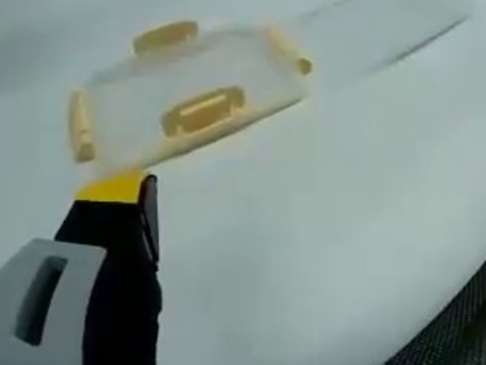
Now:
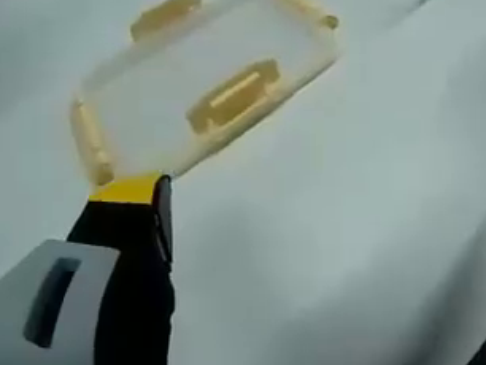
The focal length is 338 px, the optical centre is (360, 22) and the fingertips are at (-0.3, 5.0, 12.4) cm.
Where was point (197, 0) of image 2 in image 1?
[194, 30]
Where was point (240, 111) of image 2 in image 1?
[207, 125]
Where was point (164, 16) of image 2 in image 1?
[163, 38]
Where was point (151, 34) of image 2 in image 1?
[152, 51]
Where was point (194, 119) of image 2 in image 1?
[166, 123]
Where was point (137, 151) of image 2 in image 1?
[117, 140]
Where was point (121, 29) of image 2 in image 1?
[125, 42]
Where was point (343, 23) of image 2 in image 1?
[316, 68]
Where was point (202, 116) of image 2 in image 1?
[173, 122]
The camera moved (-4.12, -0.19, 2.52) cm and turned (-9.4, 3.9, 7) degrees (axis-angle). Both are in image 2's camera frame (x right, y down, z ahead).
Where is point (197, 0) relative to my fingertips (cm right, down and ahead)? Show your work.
In image 1: (194, 30)
Lens distortion: too large to triangulate
Estimated depth: about 23.1 cm
Right of the camera: about -12.2 cm
Down from the camera: about -1.6 cm
From the fingertips = (right, down, depth) - fingertips = (-12.2, -1.6, 23.1) - (-0.3, 5.0, 12.4) = (-11.9, -6.6, 10.7) cm
Between the fingers? no
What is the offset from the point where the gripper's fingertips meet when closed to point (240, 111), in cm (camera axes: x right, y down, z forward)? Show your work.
In image 1: (207, 125)
Lens distortion: too large to triangulate
Estimated depth: about 17.5 cm
Right of the camera: about -6.7 cm
Down from the camera: about 5.0 cm
From the fingertips = (right, down, depth) - fingertips = (-6.7, 5.0, 17.5) - (-0.3, 5.0, 12.4) = (-6.4, 0.0, 5.1) cm
Between the fingers? no
